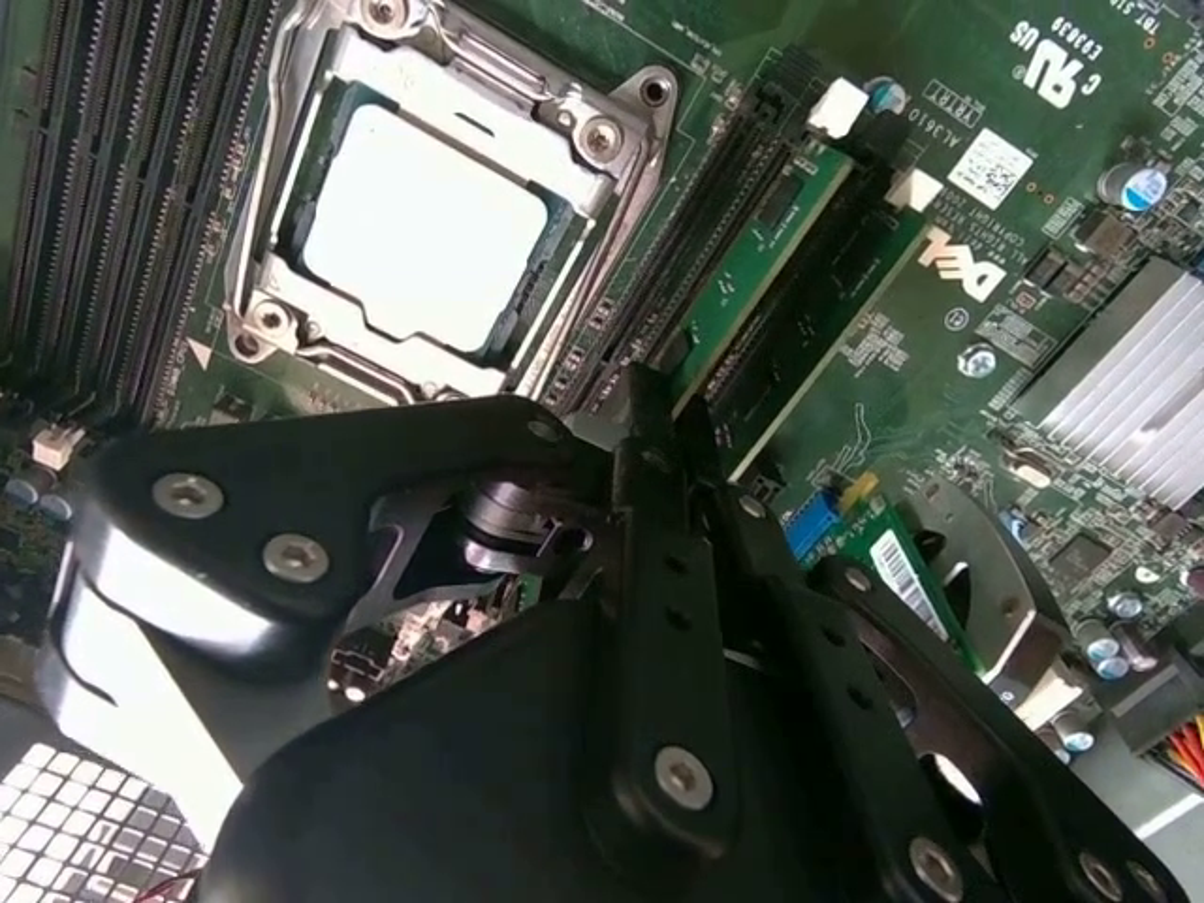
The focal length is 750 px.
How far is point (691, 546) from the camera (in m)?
0.100
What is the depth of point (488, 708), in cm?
7.1
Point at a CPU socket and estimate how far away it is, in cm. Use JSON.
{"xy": [454, 192], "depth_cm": 15.2}
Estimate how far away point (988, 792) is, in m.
0.093
